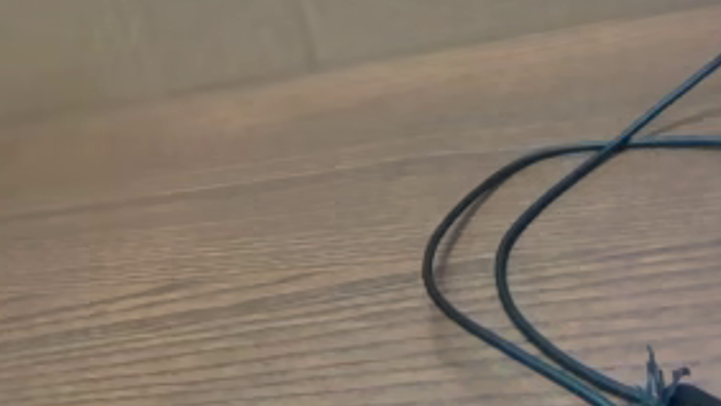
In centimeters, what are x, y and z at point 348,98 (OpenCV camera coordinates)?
(-1.0, -7.4, 58.1)

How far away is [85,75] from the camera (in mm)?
662

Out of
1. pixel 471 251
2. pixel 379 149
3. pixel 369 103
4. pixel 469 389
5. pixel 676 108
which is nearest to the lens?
pixel 469 389

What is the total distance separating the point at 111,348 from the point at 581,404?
8.70 inches

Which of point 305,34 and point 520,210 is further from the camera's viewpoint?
point 305,34

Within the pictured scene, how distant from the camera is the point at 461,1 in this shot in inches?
23.51

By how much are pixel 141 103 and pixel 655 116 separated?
1.287 ft

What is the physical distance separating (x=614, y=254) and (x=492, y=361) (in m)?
0.082

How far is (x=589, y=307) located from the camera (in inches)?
14.30

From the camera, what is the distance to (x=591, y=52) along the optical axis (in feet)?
1.820

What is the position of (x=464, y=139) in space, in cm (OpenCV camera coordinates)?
(5.9, -3.9, 50.2)

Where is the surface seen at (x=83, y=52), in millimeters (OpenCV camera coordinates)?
(-228, -123, 650)

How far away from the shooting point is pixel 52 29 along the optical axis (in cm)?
64.1

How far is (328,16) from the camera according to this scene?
2.012 ft

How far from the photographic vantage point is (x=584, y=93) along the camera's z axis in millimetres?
512

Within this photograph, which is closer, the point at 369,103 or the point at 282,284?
the point at 282,284

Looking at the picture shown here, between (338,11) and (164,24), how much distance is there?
13.8cm

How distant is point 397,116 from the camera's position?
542 mm

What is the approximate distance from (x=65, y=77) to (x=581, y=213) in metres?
0.444

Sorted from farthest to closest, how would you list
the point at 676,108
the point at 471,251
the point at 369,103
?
the point at 369,103 > the point at 676,108 > the point at 471,251

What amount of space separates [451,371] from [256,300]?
11.1 cm

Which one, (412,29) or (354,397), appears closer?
(354,397)

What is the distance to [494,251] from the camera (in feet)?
1.343
